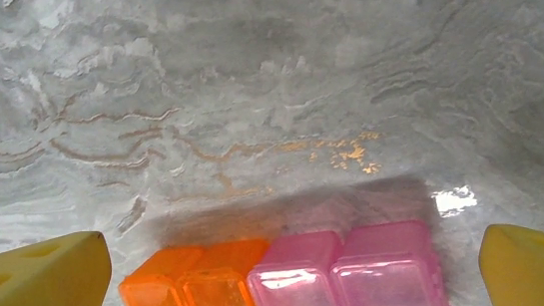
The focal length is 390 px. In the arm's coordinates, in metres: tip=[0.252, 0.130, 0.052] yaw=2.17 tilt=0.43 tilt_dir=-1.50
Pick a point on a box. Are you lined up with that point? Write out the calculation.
Box: at (289, 289)
Going straight down, the gripper lands at: (338, 180)
Error right in the picture ≈ -0.010 m
Error up in the picture ≈ -0.031 m
Picture right, in the arm's axes = (cos(yaw), sin(yaw)) = (cos(2.17), sin(2.17)) = (-0.564, 0.826)
Picture up, in the arm's axes = (-sin(yaw), cos(yaw)) = (-0.826, -0.564)
Move = error right × picture right + error up × picture up = -0.010 × (-0.564, 0.826) + (-0.031) × (-0.826, -0.564) = (0.031, 0.009) m
Target = tip + move = (0.252, 0.130) + (0.031, 0.009) = (0.283, 0.139) m
Distance to move = √(0.031² + 0.009²) = 0.032 m
Lined up (within 0.02 m)? 0.032 ≥ 0.02, so no
